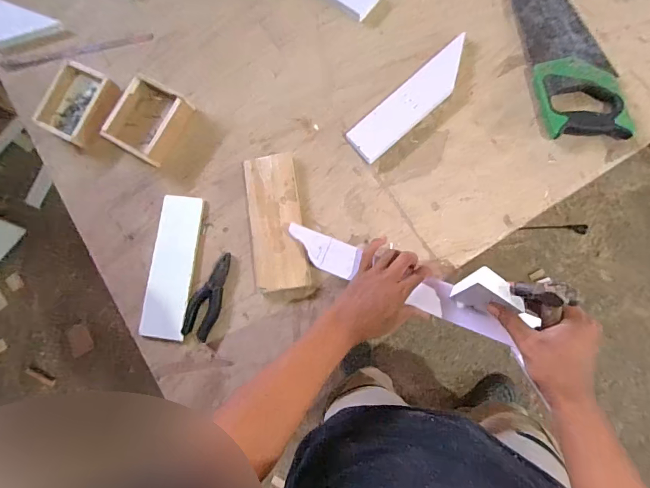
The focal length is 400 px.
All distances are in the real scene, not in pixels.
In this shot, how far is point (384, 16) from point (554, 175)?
1.262 ft

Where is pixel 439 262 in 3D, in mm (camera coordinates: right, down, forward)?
(180, 29, 632)

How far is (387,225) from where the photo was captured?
64.8cm

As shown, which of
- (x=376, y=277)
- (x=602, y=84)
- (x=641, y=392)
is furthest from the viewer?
(x=641, y=392)

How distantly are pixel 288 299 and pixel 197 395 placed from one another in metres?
0.211

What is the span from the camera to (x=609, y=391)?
123.7cm

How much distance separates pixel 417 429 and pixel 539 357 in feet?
0.569

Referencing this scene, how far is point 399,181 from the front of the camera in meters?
0.654

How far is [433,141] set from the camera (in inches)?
25.83

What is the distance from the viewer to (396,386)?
1.314m

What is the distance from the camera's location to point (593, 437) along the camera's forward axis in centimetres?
39.3

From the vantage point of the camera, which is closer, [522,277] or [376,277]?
[376,277]

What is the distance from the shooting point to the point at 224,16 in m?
0.735

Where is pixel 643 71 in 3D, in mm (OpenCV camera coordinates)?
(501, -271, 627)

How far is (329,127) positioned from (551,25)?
1.290 feet

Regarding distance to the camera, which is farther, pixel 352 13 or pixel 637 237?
pixel 637 237

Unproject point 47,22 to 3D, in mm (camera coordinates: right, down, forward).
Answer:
(-511, -407, 745)

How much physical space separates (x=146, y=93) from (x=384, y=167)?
0.431 m

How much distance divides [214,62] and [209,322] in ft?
1.509

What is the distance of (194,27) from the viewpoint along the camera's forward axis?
733mm

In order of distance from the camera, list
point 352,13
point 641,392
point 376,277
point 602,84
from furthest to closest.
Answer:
point 641,392, point 352,13, point 602,84, point 376,277

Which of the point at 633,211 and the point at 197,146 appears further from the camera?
the point at 633,211

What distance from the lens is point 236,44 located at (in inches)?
28.66
